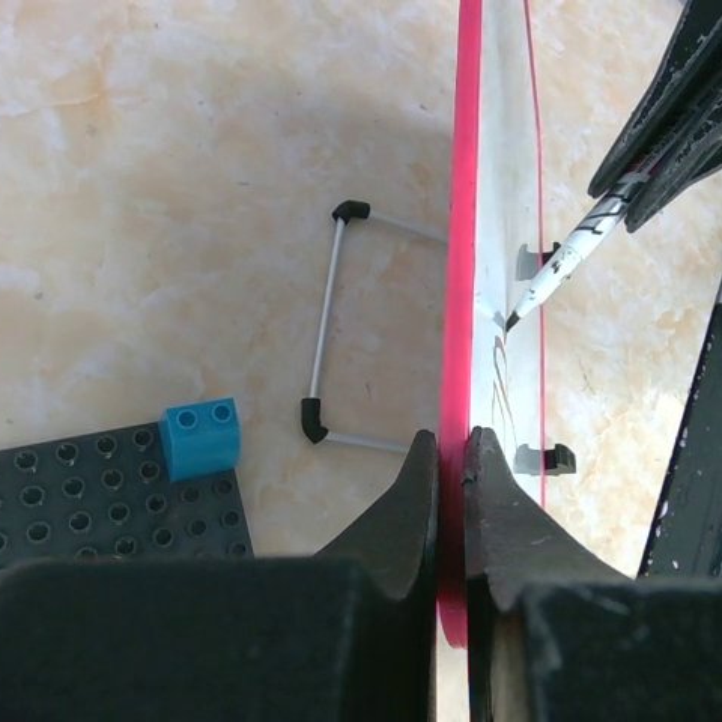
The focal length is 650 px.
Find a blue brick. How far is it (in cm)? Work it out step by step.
Position in the image: (200, 435)
Edges: (162, 446), (239, 433)
Span in pixels = √((239 − 162)² + (446 − 433)²) = 78 px
Actual span ≈ 3.4 cm
Distance from the camera = focal length × actual span ÷ span in pixels = 650 × 3.4 ÷ 78 = 28.3 cm
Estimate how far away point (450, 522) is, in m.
0.094
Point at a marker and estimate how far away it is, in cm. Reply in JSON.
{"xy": [608, 211], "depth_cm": 22.2}
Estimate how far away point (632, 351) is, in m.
0.513
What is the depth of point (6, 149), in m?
0.331
